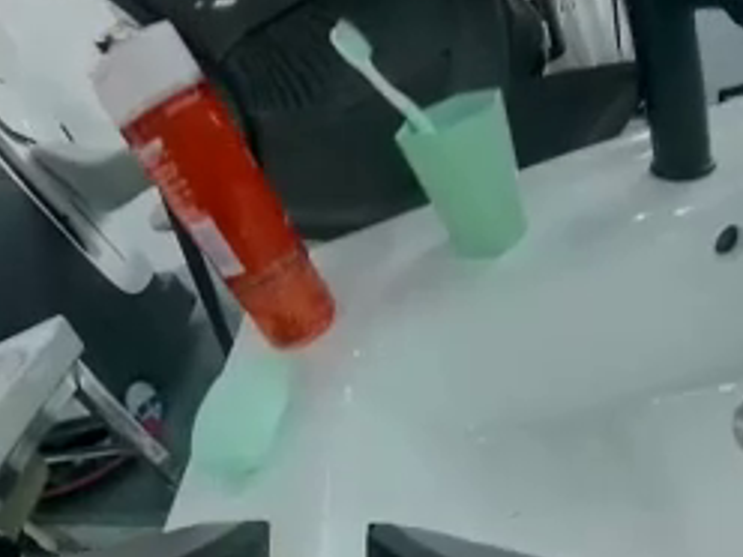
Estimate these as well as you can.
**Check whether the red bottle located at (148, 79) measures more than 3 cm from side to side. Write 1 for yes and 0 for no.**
1

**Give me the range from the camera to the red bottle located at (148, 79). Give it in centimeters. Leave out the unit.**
21.0

